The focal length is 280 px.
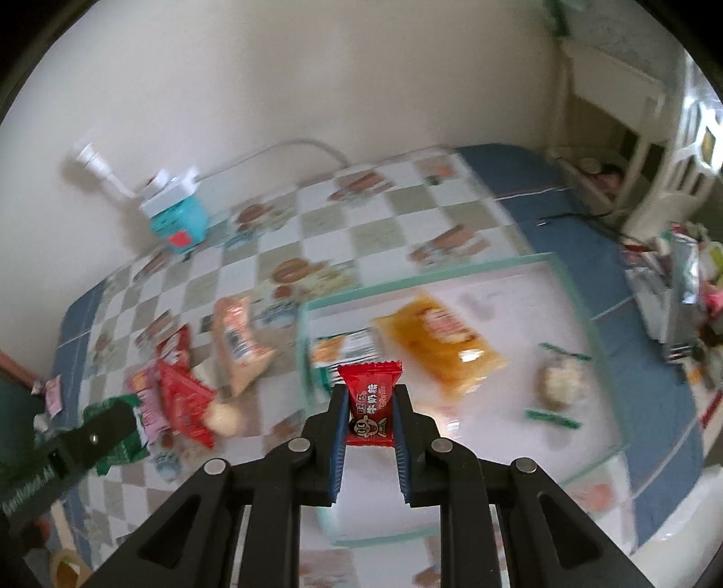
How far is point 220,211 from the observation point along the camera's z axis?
443mm

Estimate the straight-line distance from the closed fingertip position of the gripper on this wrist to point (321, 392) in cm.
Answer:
11.3

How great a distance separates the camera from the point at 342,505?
203 mm

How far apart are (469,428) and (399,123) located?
0.46 metres

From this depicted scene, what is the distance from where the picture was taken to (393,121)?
1.259ft

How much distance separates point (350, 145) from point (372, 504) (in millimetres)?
501

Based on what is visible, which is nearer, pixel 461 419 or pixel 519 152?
pixel 461 419

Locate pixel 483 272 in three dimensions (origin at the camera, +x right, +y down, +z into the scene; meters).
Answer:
(0.126, -0.049, 0.278)

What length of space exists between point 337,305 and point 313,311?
0.085 ft

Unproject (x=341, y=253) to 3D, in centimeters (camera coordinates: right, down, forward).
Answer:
(-3.1, -8.1, 34.0)

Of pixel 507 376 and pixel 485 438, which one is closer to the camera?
pixel 485 438

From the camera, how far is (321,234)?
1.188 feet

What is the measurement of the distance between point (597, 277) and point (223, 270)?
52.1cm

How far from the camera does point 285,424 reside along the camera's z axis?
0.25 meters

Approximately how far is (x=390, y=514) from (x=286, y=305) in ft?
0.81

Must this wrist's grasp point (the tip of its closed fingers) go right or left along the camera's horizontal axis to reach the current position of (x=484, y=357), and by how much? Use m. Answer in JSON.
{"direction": "right", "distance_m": 0.097}

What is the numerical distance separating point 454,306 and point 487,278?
53mm

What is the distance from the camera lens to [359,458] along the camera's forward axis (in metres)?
0.22

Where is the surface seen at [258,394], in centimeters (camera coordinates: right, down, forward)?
(-11.2, 7.8, 26.7)

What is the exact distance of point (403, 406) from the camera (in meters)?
0.10

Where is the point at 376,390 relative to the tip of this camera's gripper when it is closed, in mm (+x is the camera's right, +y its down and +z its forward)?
(3, -7, -18)

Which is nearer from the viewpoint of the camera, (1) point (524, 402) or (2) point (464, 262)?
(1) point (524, 402)

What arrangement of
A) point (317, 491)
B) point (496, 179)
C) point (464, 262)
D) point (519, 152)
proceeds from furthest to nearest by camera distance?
point (519, 152), point (496, 179), point (464, 262), point (317, 491)

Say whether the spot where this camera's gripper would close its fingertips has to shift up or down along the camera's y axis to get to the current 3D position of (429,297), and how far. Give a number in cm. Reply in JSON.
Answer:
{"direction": "up", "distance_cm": 5.6}

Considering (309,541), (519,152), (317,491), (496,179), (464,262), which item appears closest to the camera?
(317,491)

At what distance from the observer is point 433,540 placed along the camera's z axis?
17.7 cm

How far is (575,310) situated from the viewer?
0.24m
